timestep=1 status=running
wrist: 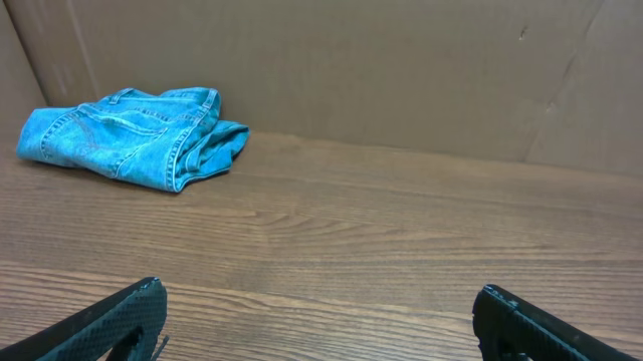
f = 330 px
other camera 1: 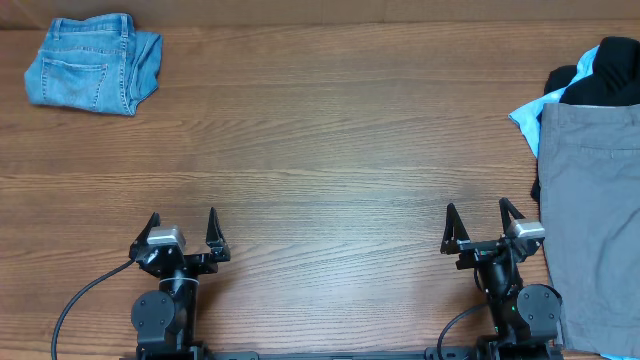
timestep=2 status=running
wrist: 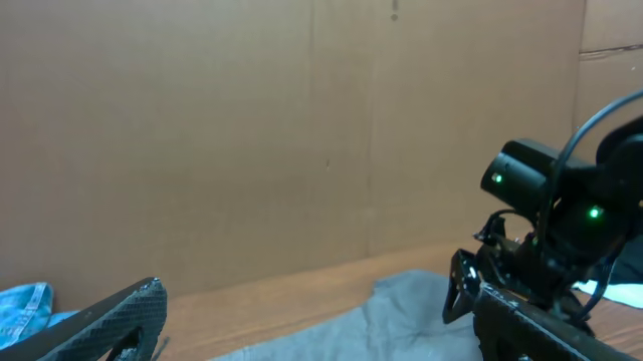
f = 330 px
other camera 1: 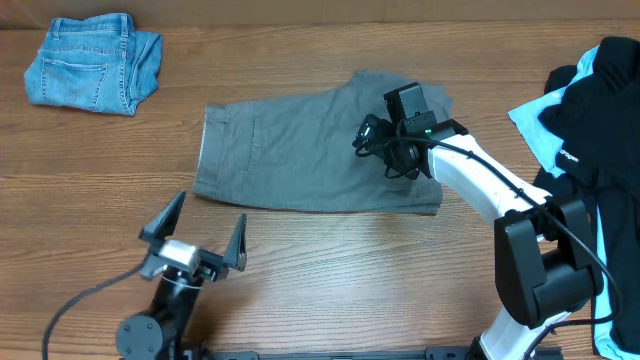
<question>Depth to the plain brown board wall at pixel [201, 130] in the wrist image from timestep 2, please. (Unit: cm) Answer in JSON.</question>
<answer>{"answer_cm": 55.6}</answer>
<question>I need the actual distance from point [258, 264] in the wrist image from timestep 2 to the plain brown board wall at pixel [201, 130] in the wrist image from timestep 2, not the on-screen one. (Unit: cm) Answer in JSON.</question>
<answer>{"answer_cm": 27.8}</answer>
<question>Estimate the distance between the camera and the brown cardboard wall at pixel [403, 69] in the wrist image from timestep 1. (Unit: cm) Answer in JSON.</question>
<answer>{"answer_cm": 54.4}</answer>
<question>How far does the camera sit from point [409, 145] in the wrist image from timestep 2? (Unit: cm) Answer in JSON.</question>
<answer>{"answer_cm": 72.5}</answer>
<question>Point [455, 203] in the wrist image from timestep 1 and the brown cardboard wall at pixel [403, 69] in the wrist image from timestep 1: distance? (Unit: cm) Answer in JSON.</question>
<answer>{"answer_cm": 23.7}</answer>
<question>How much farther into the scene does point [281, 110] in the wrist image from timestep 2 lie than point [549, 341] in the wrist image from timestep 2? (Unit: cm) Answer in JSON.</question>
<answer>{"answer_cm": 53.6}</answer>
